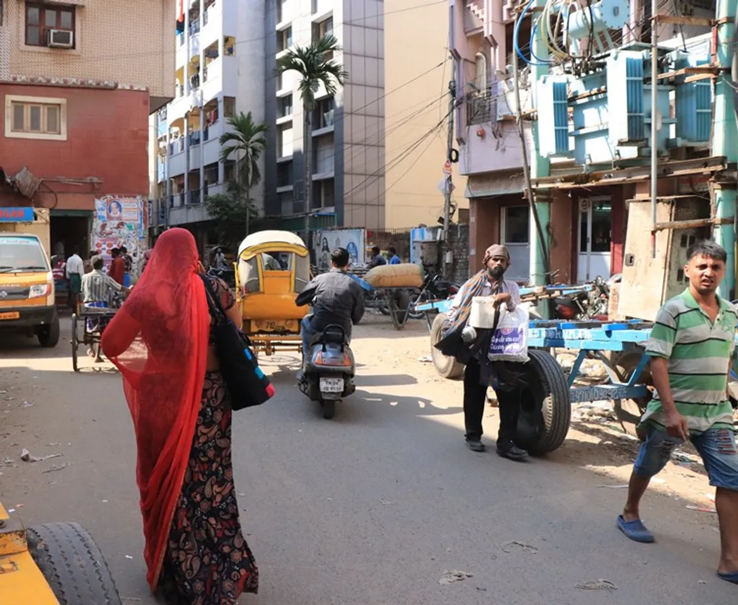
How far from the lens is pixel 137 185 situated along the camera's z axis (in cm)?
2408

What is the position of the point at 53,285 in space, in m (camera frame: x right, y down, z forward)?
(-5.59, -0.30, 13.46)

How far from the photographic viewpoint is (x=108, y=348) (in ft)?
12.2

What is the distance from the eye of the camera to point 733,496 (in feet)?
13.7

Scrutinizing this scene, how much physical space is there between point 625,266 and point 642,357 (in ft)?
11.8

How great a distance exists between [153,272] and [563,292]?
8001 millimetres

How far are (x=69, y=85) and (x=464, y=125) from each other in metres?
12.2

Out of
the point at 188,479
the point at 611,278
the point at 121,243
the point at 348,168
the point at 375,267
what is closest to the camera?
the point at 188,479

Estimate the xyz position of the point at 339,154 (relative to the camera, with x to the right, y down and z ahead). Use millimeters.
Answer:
(-1514, -7552, 38844)

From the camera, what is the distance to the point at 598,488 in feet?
19.2

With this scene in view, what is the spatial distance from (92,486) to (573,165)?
42.6 feet

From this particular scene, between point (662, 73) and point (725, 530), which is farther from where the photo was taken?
point (662, 73)

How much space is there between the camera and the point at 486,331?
6457mm

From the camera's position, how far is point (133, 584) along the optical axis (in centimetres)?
399

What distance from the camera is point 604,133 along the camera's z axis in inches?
442

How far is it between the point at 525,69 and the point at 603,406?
13765 millimetres

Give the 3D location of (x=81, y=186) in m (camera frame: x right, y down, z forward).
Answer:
(-8.84, -3.56, 23.39)

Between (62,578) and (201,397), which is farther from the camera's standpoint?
(201,397)

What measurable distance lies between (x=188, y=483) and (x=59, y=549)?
1.09 m

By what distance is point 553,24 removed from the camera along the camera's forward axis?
12906 mm

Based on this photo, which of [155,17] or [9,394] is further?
[155,17]

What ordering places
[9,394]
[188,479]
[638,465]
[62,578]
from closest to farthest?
[62,578]
[188,479]
[638,465]
[9,394]

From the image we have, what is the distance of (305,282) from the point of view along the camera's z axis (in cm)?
1105
